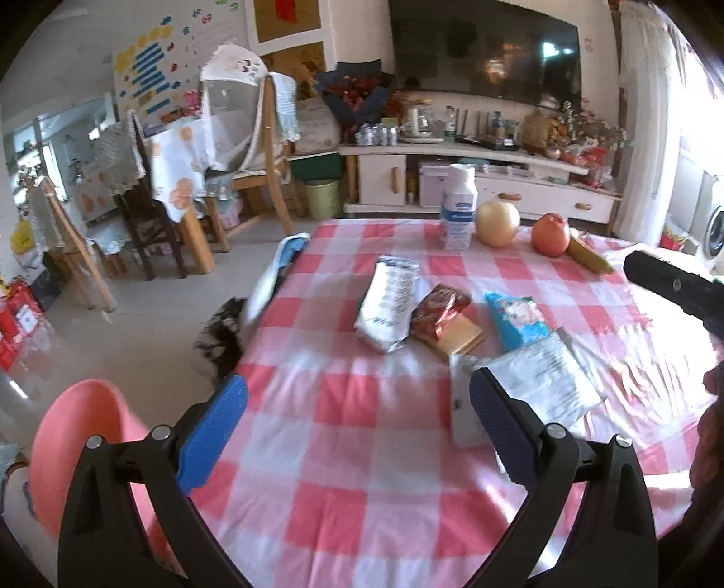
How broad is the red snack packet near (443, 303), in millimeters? 39 mm.
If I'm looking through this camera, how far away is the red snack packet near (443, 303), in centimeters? 28.7 cm.
